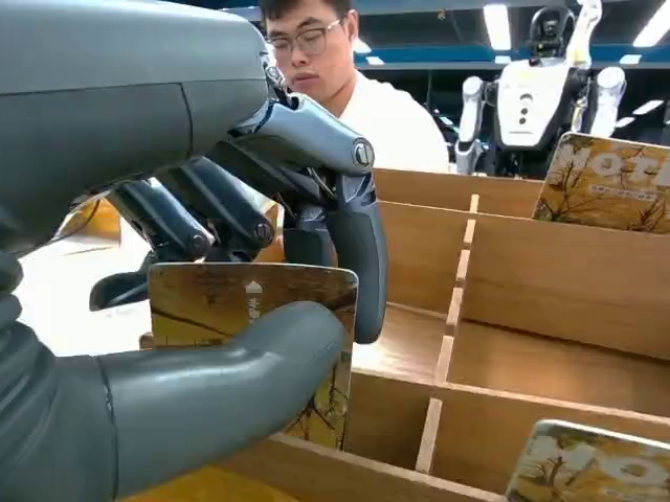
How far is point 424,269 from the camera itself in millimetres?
239

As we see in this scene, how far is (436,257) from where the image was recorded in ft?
0.770

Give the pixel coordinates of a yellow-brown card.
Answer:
[229, 302]

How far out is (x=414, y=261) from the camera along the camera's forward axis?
240 millimetres

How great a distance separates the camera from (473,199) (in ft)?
0.795

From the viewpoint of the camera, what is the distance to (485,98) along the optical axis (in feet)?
5.782

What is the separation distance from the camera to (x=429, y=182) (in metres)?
0.252

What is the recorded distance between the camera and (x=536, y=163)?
170.8 cm
